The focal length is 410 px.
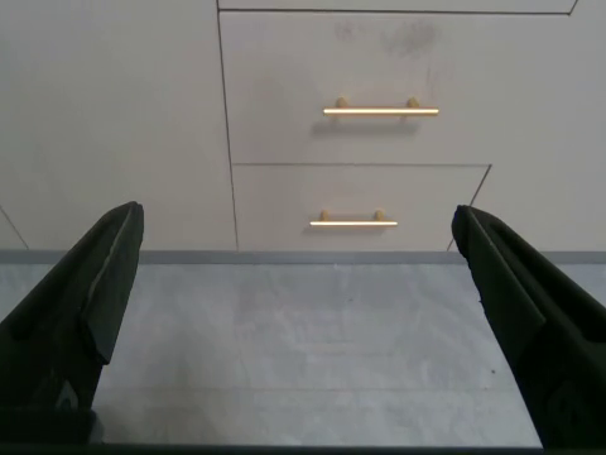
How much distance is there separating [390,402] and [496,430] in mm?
164

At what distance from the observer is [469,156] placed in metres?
0.66

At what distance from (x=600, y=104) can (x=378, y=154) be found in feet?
1.03

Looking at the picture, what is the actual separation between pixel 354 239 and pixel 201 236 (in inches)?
11.42

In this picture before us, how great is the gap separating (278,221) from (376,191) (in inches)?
7.04

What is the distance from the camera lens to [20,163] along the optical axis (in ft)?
1.97

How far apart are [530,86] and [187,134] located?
475 mm

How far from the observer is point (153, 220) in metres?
0.72

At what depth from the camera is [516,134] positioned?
63.8 centimetres

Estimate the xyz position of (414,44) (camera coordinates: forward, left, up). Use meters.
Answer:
(0.514, -0.135, 0.222)

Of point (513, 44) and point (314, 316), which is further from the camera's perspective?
point (314, 316)

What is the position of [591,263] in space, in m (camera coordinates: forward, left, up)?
(0.922, -0.610, -0.076)

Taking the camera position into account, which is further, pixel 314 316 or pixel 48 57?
pixel 314 316

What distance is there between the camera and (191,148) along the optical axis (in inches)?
23.78

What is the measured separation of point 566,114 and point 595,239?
37.8 centimetres

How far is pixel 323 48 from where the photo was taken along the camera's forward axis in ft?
1.66

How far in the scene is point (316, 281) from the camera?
818 mm

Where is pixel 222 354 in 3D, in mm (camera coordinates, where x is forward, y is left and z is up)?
(705, 139, -219)

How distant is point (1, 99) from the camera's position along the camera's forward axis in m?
0.52

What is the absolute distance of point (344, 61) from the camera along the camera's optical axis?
0.52m

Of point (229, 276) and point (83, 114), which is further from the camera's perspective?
point (229, 276)
